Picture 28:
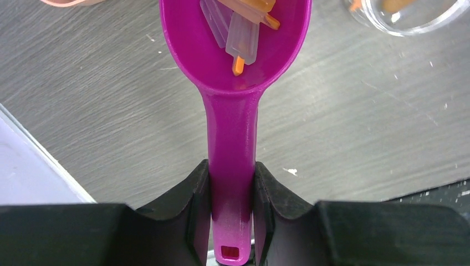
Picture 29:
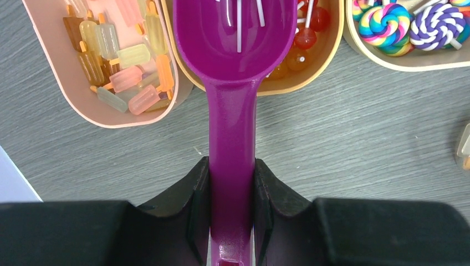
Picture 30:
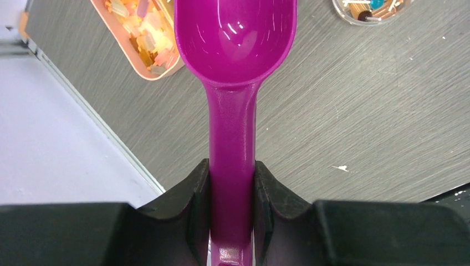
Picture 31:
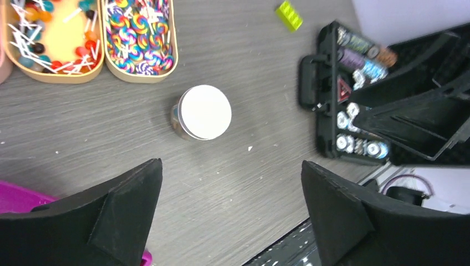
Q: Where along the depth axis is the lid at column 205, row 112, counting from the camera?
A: The camera is 36 cm from the lid at column 205, row 112.
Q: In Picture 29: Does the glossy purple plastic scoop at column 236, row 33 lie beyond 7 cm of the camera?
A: Yes.
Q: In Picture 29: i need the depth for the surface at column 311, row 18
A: The surface at column 311, row 18 sits about 14 cm away.
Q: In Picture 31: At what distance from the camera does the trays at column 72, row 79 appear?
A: It's 31 cm away.
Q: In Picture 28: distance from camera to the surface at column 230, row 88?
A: Its depth is about 10 cm.
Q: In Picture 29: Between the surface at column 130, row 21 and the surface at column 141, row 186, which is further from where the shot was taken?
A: I think the surface at column 141, row 186.
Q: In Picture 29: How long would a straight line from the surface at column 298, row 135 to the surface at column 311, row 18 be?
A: That's roughly 9 cm.
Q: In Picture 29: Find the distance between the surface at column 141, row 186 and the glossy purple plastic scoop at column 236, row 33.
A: Looks like 21 cm.
